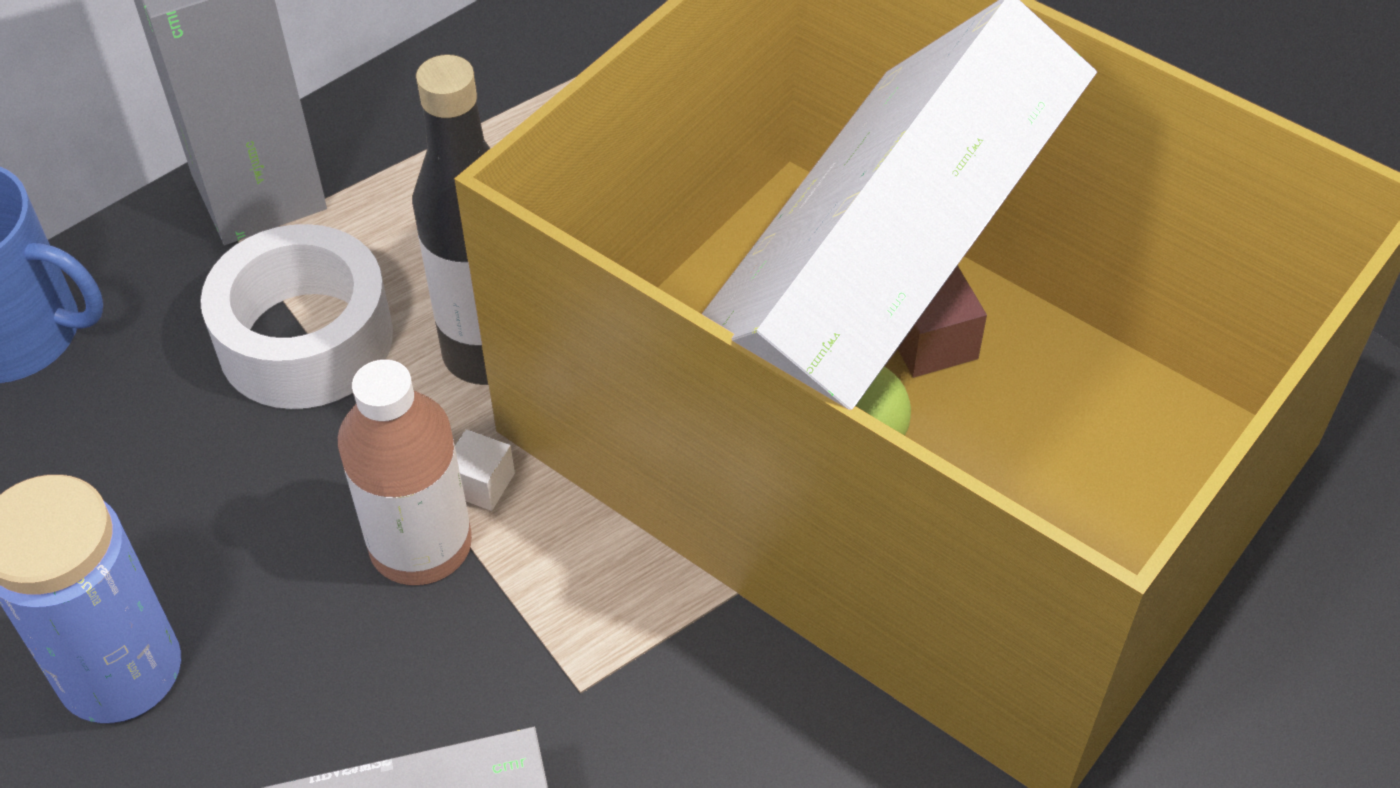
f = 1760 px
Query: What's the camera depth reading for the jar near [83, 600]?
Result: About 34.1 in.
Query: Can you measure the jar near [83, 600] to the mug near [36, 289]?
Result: About 11.2 in.
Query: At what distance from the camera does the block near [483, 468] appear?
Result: About 40.4 in.
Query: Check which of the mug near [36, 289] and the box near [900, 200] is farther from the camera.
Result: The mug.
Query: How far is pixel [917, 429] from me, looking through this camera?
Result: About 42.3 in.
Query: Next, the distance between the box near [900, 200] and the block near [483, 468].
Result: About 12.8 in.
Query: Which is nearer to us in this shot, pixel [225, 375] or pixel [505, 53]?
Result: Pixel [225, 375].
